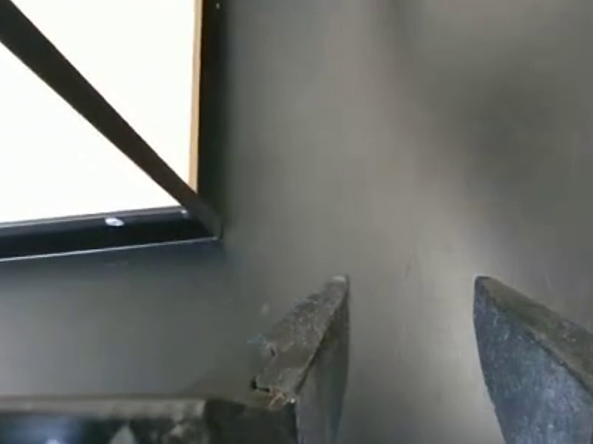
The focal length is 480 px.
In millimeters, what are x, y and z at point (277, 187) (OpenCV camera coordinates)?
(-9, -18, 262)

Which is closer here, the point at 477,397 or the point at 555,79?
the point at 477,397

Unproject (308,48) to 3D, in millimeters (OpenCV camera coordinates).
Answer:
(8, -105, 291)

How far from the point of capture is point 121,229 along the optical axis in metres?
0.239

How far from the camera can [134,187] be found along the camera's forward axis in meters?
0.199

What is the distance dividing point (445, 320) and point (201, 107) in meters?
0.180

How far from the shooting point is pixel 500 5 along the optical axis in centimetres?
28.2

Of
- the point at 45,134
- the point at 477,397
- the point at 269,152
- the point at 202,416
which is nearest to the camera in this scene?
the point at 202,416

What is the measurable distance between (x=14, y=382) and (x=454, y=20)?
305 mm

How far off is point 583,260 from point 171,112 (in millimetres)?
213

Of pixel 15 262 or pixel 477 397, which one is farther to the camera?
pixel 15 262

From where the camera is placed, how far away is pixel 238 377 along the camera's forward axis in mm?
64

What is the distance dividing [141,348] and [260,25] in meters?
0.197

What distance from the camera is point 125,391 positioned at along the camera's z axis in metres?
0.239

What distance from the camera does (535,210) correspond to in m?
0.235

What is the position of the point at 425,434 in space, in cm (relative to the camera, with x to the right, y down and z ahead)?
(5.8, 9.5, 21.0)

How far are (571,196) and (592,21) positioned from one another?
0.398ft

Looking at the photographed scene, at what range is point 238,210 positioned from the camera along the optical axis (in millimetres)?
261

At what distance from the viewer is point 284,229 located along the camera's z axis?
0.253 metres

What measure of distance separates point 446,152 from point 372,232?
0.062 meters

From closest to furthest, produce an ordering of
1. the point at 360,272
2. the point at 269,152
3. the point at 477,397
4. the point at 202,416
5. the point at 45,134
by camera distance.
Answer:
the point at 202,416 < the point at 45,134 < the point at 477,397 < the point at 360,272 < the point at 269,152

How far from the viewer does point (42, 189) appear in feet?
0.645

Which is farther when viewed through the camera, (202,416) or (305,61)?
(305,61)
